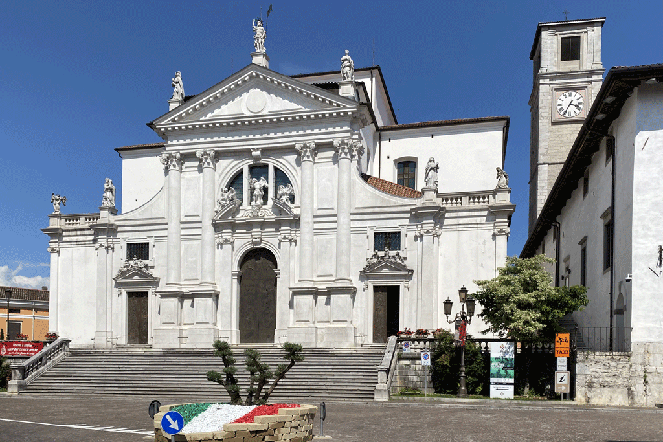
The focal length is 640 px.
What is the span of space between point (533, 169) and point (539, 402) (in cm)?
3854

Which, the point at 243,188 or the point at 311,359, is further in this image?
the point at 243,188

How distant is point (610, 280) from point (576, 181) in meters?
10.8

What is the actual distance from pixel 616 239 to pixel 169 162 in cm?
2584

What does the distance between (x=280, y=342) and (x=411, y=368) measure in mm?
9666

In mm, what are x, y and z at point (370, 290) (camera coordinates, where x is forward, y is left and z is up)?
(35875, -2152, -3870)

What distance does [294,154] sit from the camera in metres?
38.2

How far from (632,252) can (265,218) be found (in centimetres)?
2065

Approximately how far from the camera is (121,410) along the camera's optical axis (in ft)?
75.8

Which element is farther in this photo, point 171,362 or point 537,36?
point 537,36

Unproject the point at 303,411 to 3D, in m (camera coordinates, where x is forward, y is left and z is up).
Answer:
(15.35, 0.66, -4.55)

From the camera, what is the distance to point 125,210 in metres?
45.6

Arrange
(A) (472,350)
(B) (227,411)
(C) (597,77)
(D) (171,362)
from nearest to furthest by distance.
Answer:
(B) (227,411) < (A) (472,350) < (D) (171,362) < (C) (597,77)

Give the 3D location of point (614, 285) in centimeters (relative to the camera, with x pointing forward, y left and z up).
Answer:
(2589, -1139, -261)

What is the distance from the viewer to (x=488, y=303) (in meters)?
28.5

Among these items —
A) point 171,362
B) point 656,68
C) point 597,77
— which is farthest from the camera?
point 597,77

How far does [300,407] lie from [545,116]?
4658cm

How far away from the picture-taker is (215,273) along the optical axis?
38.2 metres

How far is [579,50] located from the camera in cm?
5538

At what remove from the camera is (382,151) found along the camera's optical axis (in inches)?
1731

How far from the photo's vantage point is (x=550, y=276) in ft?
93.5

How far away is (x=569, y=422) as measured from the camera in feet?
64.0

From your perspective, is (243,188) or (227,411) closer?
(227,411)
